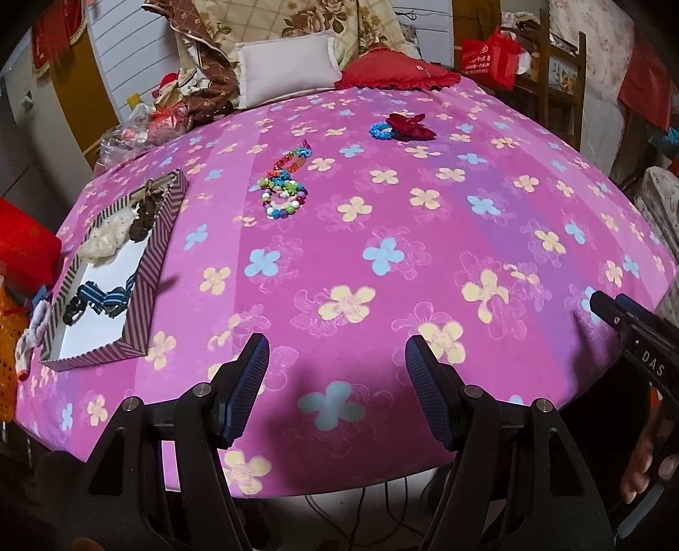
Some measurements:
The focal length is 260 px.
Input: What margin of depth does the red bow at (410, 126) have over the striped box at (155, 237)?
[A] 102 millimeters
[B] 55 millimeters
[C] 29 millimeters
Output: [A] 102 millimeters
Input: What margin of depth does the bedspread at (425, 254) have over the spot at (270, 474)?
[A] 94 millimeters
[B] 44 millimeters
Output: [A] 94 millimeters
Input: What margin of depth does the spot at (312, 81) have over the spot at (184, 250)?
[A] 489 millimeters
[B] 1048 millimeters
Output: [A] 489 millimeters
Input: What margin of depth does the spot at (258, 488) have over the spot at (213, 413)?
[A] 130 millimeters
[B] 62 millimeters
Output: [B] 62 millimeters
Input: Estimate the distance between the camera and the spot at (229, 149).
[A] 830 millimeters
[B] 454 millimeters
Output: [B] 454 millimeters
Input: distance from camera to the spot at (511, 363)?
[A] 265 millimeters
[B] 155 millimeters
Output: [B] 155 millimeters
